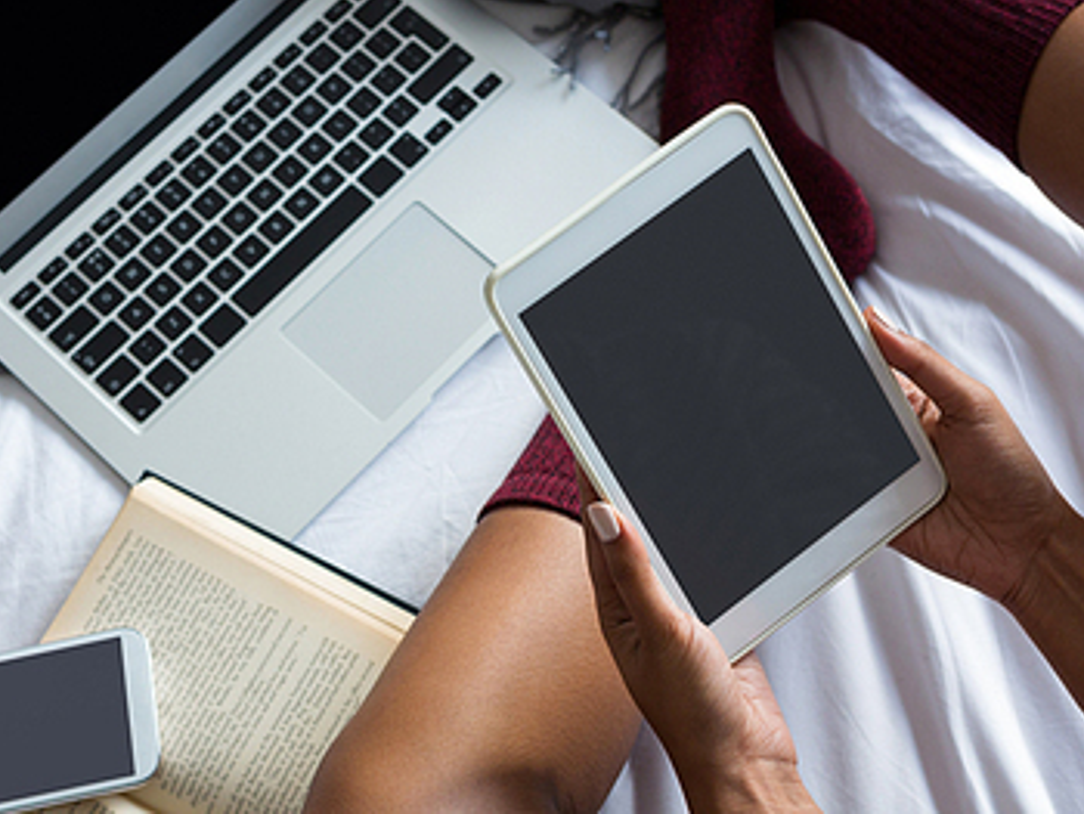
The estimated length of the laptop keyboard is 26.6 cm.
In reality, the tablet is 13.6 cm wide.
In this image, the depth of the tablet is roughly 75.7 cm.
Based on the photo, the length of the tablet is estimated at 19.7 cm.
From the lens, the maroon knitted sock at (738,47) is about 99.5 cm away.
